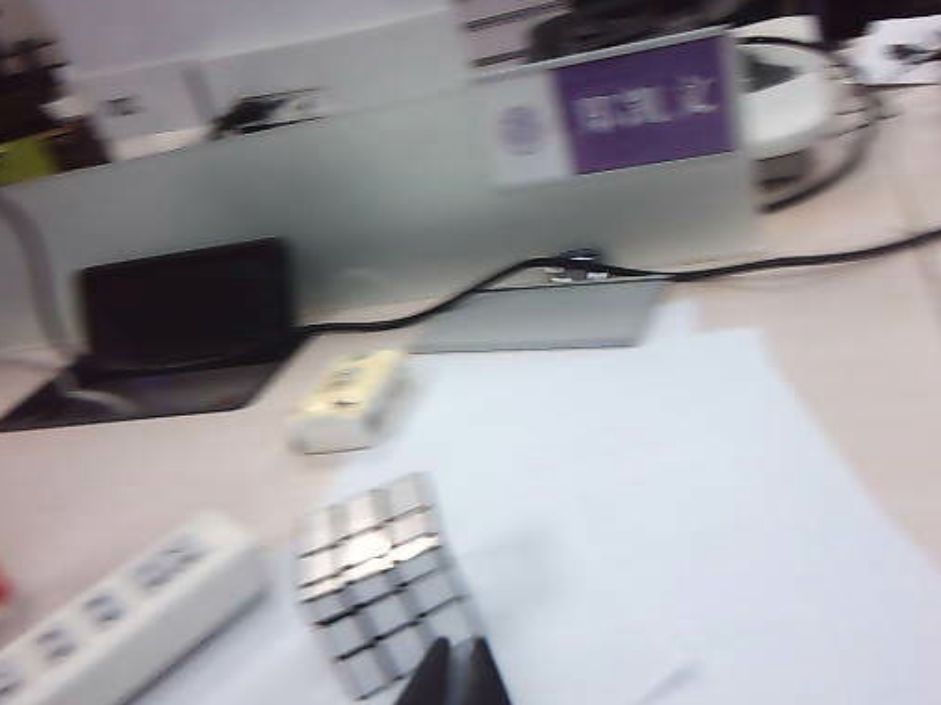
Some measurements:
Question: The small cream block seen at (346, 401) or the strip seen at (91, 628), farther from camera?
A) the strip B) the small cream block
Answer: B)

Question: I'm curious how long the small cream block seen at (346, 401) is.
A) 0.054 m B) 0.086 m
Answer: B)

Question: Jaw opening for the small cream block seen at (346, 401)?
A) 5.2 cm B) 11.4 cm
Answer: A)

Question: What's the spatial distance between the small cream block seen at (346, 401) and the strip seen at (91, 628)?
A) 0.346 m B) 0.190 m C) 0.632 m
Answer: B)

